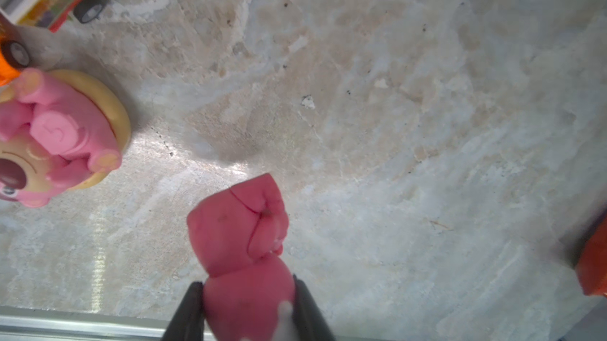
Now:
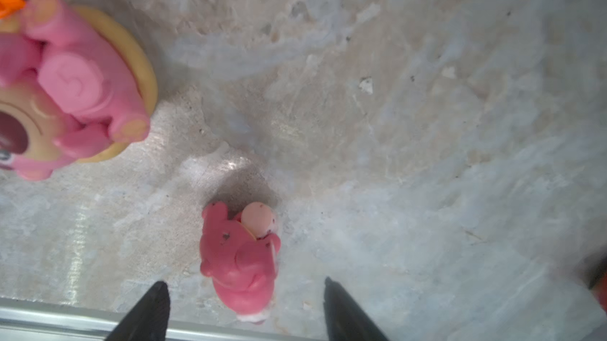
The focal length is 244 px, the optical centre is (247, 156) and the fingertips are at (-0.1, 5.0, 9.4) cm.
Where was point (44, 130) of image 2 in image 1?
[38, 169]
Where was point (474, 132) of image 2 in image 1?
[416, 131]
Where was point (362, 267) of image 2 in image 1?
[336, 261]
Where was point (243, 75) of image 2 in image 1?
[200, 105]
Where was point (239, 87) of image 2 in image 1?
[198, 115]
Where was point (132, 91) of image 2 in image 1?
[105, 130]
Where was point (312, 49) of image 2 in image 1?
[255, 78]
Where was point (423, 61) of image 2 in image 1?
[355, 76]
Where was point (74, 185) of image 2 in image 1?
[71, 208]
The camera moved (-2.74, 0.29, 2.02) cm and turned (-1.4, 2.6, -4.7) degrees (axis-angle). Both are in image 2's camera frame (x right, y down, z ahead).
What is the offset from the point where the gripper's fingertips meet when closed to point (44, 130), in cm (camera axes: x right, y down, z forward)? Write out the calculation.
Match in image 1: (38, 169)
Lens distortion: small
Corrected for the turn = (38, 169) rotated by (1.4, -2.6, 4.7) degrees = (18, 145)
Shift in x = 18 - 44 = -26 px
Pixels from centre = 18 - 247 = -229 px
Depth = (focal length * move right - pixels from centre * move ahead) / shift = (244 * (-2.74) - (-229) * 2.02) / (-26) = (-668.56 - (-462.58)) / (-26) = -205.98 / (-26) = 7.9 cm
Right of the camera = (x - centre x) * depth / focal length = (44 - 247) * 7.9 / 244 = -6.6 cm
Down from the camera = (y - centre y) * depth / focal length = (130 - 156) * 7.9 / 244 = -0.8 cm
From the fingertips = (right, down, depth) - fingertips = (-6.6, -0.8, 7.9) - (-0.1, 5.0, 9.4) = (-6.5, -5.8, -1.5) cm
Between the fingers? no
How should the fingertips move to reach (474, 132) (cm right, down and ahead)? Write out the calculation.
Match in image 1: (416, 131)
Lens distortion: small
Corrected for the turn = (416, 131) rotated by (1.4, -2.6, 4.7) degrees = (402, 139)
Shift in x = 402 - 474 = -72 px
Pixels from centre = 402 - 247 = 155 px
Depth = (focal length * move right - pixels from centre * move ahead) / shift = (244 * (-2.74) - 155 * 2.02) / (-72) = (-668.56 - 313.1) / (-72) = -981.66 / (-72) = 13.6 cm
Right of the camera: about 12.8 cm
Down from the camera: about -1.3 cm
From the fingertips = (right, down, depth) - fingertips = (12.8, -1.3, 13.6) - (-0.1, 5.0, 9.4) = (12.9, -6.3, 4.2) cm
Between the fingers? no
